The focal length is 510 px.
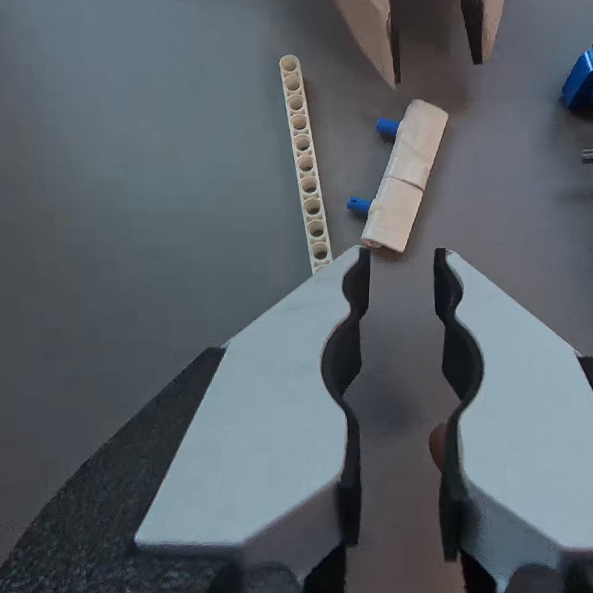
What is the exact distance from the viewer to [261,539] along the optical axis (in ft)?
0.22

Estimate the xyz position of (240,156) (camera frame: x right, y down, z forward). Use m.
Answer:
(-0.016, -0.051, 0.194)

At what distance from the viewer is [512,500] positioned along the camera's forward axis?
0.06 m

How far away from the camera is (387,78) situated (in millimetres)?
176

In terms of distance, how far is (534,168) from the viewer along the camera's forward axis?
6.81 inches

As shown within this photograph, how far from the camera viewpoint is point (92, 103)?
208 millimetres

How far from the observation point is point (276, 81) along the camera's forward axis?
0.20 meters

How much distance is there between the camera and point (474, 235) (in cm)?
17.1

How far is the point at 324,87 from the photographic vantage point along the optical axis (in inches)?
7.65

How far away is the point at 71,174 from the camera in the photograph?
20.2 centimetres
